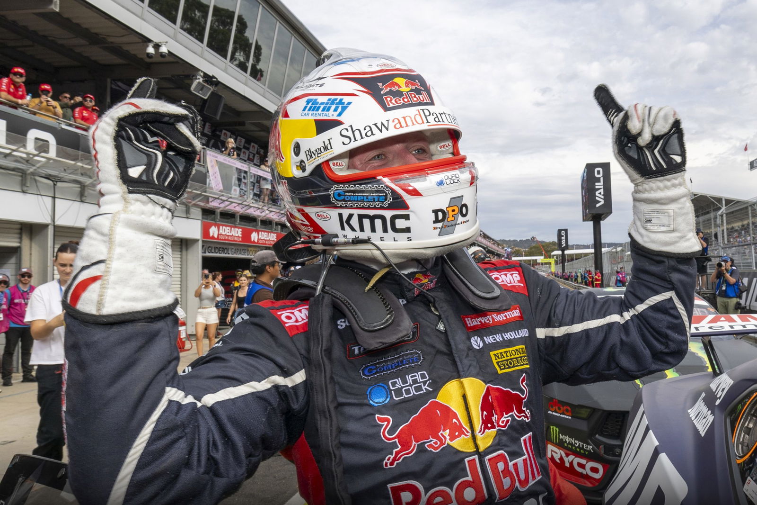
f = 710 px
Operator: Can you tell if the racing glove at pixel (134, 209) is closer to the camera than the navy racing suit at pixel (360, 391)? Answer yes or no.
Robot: yes
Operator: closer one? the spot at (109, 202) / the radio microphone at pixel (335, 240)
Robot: the spot at (109, 202)
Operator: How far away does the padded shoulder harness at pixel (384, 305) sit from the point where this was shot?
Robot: 91.2 centimeters
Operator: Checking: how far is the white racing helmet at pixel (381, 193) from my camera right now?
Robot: 96.9 centimeters
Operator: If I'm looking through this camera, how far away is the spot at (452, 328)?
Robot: 93.4 centimeters
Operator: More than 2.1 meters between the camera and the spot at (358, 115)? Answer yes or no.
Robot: no
